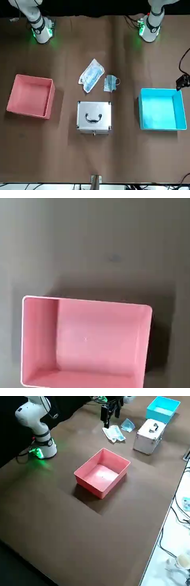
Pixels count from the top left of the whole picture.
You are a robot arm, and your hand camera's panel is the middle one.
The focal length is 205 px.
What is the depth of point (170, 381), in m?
0.62
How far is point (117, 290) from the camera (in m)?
0.59
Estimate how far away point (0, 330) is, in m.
0.63
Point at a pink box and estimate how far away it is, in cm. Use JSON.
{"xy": [84, 346], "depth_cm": 61.5}
